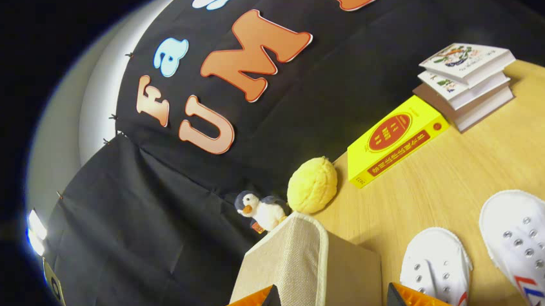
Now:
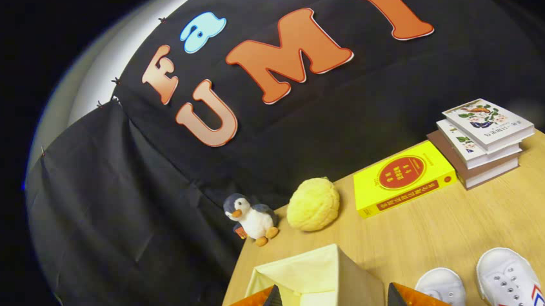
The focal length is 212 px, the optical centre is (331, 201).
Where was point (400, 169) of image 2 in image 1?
[388, 129]
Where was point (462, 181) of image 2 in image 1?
[454, 125]
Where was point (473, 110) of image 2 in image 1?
[447, 54]
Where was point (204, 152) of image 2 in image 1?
[214, 161]
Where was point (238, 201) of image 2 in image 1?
[246, 198]
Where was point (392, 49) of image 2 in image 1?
[348, 21]
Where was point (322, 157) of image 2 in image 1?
[318, 138]
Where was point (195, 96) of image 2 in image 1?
[188, 112]
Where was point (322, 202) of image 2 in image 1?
[315, 180]
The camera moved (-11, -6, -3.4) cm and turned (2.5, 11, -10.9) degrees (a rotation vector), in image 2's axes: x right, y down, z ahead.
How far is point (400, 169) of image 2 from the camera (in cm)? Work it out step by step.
In image 1: (388, 129)
Lens distortion: too large to triangulate
Depth ≈ 56.5 cm
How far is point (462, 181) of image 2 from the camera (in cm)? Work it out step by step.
In image 1: (454, 125)
Lens distortion: too large to triangulate
Depth ≈ 43.0 cm
